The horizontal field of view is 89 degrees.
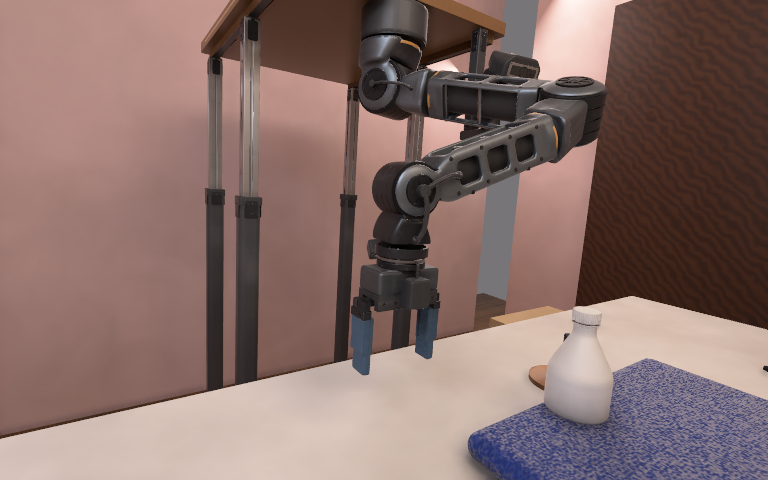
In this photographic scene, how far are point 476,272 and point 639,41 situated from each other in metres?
1.640

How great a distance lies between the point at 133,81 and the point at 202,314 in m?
1.031

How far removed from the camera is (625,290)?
73.85 inches

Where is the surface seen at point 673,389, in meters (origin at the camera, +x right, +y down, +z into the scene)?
(0.446, 0.230, 0.606)

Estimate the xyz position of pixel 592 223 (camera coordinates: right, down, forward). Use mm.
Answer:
(1059, -84, 1997)

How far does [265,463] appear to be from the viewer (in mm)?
445

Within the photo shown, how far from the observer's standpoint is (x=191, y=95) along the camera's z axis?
1685 millimetres

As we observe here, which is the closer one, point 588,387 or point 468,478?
point 468,478

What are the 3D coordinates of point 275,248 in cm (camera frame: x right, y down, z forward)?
(-55.0, 4.3, 199.4)

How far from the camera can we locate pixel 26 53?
54.49 inches

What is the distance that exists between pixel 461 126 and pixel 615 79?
912 millimetres

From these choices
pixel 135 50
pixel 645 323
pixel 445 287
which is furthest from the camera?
pixel 445 287

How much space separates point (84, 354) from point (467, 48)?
1.837m

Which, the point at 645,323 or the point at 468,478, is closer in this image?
the point at 468,478

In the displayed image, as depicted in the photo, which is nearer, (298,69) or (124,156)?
(298,69)

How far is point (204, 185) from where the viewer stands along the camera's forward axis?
5.797ft

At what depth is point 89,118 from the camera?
1.507 m

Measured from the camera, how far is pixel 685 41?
1651 millimetres

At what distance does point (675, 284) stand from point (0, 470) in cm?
211.1

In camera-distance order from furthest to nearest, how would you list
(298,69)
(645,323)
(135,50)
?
(135,50) > (298,69) > (645,323)

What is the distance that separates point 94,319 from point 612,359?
72.58 inches

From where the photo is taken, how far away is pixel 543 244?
2.321m

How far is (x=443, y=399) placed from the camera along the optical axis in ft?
1.977
